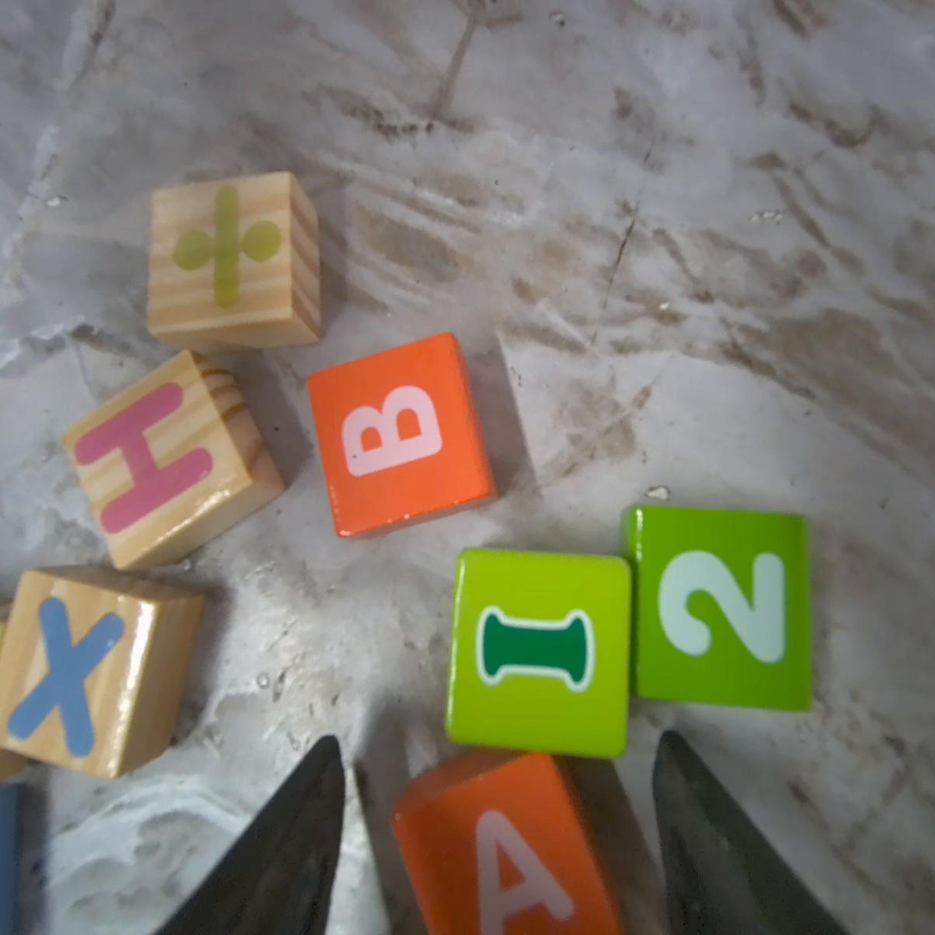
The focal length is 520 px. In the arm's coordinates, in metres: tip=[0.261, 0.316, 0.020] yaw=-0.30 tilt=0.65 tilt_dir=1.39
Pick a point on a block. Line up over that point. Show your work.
Block: at (508, 850)
Going straight down, the gripper lands at: (502, 762)
Offset right in the image ≈ 0.002 m
Offset up in the image ≈ -0.009 m
Image right, in the arm's axes = (cos(yaw), sin(yaw)) = (cos(-0.30), sin(-0.30)) = (0.955, -0.296)
Image up, in the arm's axes = (-sin(yaw), cos(yaw)) = (0.296, 0.955)
Move = offset right × image right + offset up × image up = 0.002 × (0.955, -0.296) + (-0.009) × (0.296, 0.955) = (-0.001, -0.009) m
Goal = tip + move = (0.261, 0.316) + (-0.001, -0.009) = (0.260, 0.307) m
Length of the move = √((-0.001)² + (-0.009)²) = 0.009 m
Already lined up (within 0.02 m)? 0.009 < 0.02, so yes
